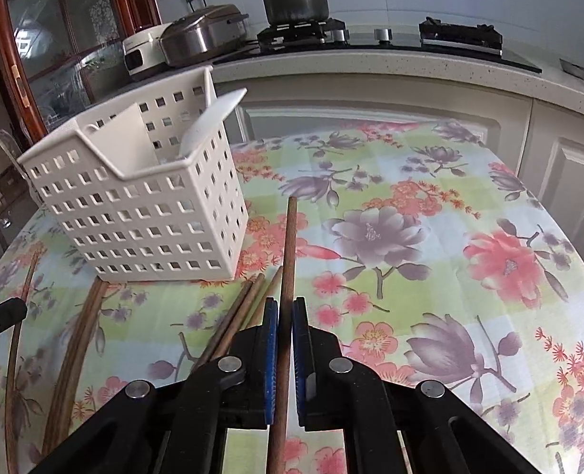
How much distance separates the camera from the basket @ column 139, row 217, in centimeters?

18.2

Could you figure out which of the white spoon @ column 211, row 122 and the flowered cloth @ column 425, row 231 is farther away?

flowered cloth

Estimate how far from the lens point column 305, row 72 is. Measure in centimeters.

52.9

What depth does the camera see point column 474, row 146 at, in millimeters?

337

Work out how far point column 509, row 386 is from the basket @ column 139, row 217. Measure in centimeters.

26.5

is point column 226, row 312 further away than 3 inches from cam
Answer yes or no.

Yes

